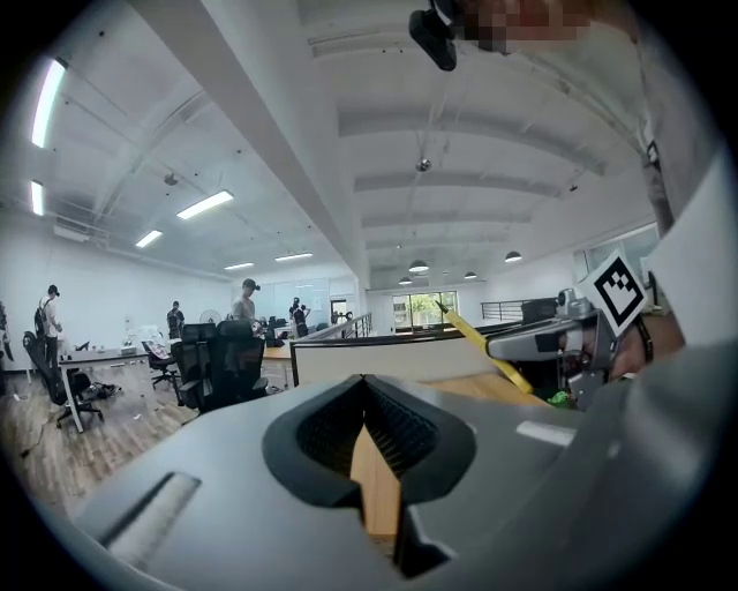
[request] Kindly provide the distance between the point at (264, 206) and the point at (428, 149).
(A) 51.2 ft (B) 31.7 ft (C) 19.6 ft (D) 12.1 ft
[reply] D
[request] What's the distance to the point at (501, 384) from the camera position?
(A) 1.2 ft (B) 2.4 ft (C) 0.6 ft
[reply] B
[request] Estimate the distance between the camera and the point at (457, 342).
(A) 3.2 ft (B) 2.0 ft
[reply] A
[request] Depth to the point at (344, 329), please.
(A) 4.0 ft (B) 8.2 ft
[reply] B
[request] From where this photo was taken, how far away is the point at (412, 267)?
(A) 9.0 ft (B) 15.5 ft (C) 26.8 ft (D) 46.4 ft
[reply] B
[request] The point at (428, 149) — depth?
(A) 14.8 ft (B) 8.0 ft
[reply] B
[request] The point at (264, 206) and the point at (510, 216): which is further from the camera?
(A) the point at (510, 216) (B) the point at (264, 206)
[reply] A
